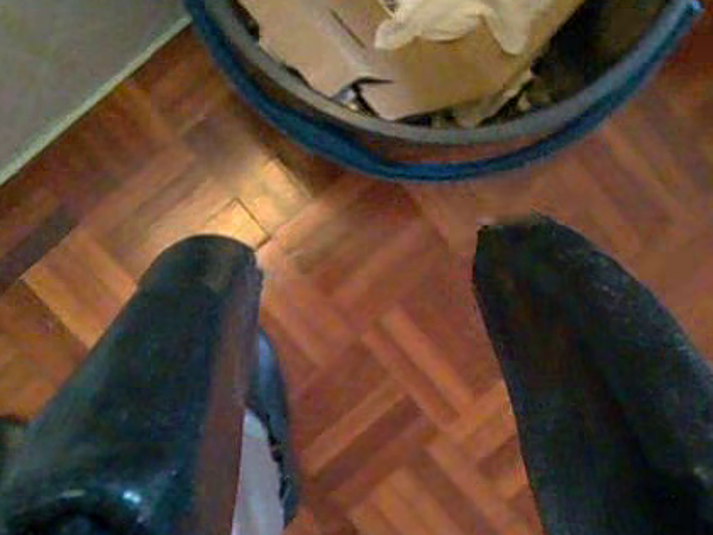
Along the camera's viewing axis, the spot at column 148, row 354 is 0.065m out.
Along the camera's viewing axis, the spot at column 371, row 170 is 0.432m out.
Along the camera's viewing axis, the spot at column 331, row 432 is 0.625m out.
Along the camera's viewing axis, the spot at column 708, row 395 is 0.059m out.
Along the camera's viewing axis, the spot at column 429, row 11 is 0.448m out.
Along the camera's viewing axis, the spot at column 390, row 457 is 0.628m out.
